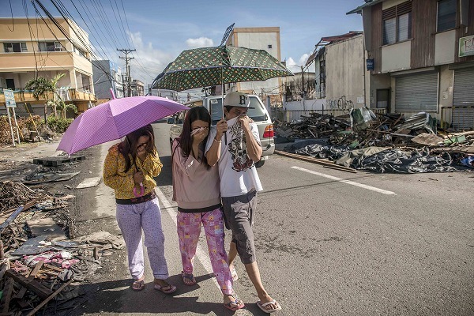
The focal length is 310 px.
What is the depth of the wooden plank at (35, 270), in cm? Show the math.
Edges: (41, 260), (30, 280)
Physical size ≈ 23.7 cm
Apparent size = sqrt((41 - 30)^2 + (280 - 260)^2) = 23 px
Depth = focal length * physical size / apparent size = 310 * 23.7 / 23 = 319.4 cm
